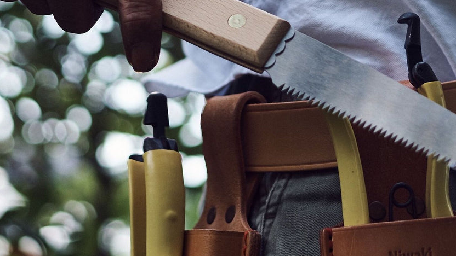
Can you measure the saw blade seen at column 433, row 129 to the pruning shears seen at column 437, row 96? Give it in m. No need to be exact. 0.02 m.
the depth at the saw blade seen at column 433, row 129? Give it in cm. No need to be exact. 43 cm.
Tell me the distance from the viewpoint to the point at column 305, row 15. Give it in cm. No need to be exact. 49 cm.
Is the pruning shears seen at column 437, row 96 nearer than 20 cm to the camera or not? No.
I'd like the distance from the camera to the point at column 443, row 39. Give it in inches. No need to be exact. 19 in.
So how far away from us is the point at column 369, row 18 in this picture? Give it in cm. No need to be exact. 49 cm.
